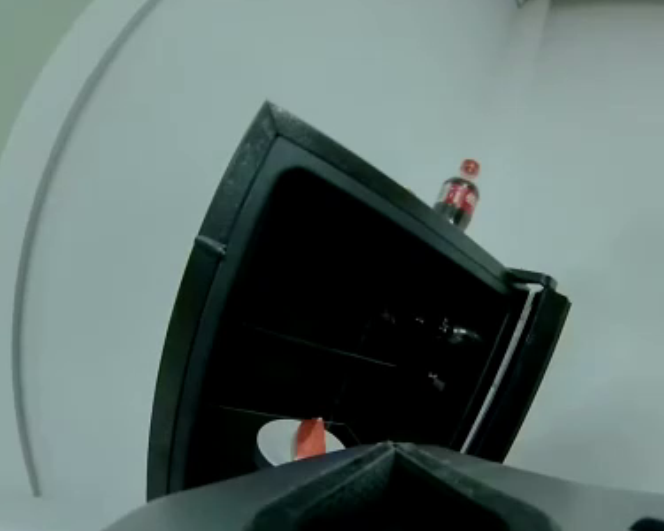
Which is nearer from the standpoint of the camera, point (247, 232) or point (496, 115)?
point (247, 232)

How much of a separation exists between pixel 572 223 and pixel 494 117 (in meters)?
0.547

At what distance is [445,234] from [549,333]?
7.98 inches

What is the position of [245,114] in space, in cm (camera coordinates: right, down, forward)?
(-17.7, -30.1, 51.7)

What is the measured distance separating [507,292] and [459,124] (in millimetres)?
789

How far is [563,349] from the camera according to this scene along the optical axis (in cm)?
47.4

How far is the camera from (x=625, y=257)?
42.9 centimetres

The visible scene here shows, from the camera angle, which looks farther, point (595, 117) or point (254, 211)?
point (595, 117)

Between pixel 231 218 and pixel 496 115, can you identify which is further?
pixel 496 115

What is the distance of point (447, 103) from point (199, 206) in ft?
2.625

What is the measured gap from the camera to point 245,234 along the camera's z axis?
195mm

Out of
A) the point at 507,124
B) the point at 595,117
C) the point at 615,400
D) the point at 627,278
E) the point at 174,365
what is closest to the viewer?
the point at 174,365

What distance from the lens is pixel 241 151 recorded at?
190mm

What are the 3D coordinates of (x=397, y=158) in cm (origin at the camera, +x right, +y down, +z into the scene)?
(17.3, -30.6, 73.0)

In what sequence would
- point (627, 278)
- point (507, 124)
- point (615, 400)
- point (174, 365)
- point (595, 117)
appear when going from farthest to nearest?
point (507, 124)
point (595, 117)
point (627, 278)
point (615, 400)
point (174, 365)

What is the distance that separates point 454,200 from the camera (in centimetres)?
36.1

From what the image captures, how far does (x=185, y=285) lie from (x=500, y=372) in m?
0.369

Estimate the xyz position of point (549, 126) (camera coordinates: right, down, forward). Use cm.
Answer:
(69.8, -51.5, 69.6)

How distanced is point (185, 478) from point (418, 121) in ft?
3.010

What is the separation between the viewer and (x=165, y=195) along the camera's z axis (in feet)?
1.542

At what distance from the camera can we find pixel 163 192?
468 mm

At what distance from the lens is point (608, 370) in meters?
0.378

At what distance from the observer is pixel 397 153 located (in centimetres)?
72.7
